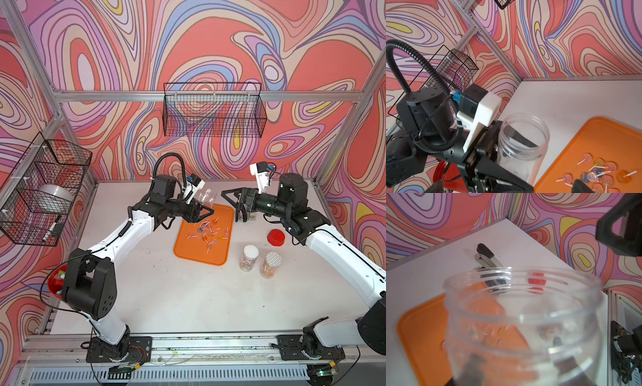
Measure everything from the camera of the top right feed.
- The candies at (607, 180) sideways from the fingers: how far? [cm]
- Right 23.2 centimetres.
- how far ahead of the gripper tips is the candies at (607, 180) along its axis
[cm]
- 15.8 centimetres.
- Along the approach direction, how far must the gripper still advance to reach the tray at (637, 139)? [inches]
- 8.0 inches.
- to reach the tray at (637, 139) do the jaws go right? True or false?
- True.
